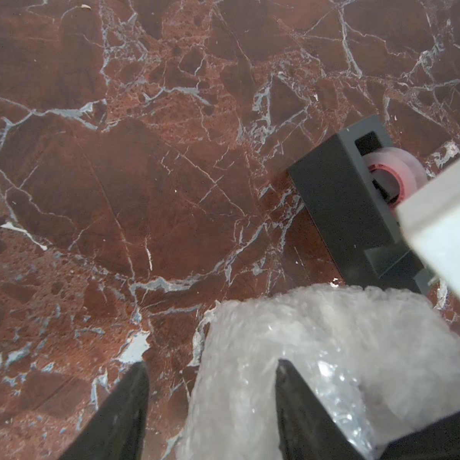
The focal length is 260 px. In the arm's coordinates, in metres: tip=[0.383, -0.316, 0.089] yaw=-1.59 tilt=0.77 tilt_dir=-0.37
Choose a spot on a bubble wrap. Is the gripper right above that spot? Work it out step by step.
Bubble wrap: at (425, 371)
Where the gripper would land: (172, 341)
Gap right in the image ≈ 0.076 m
Gap up in the image ≈ 0.001 m
Image right, in the arm's axes = (cos(yaw), sin(yaw)) = (cos(-1.59), sin(-1.59)) = (-0.019, -1.000)
Image up, in the arm's axes = (-sin(yaw), cos(yaw)) = (1.000, -0.019)
Move = gap right · image right + gap up · image up = 0.076 · (-0.019, -1.000) + 0.001 · (1.000, -0.019) = (0.000, -0.076) m
New position = tip + move = (0.383, -0.316) + (0.000, -0.076) = (0.383, -0.392) m
Distance to move = √(0.000² + (-0.076)²) = 0.076 m
Lined up (within 0.02 m)? 0.076 ≥ 0.02, so no
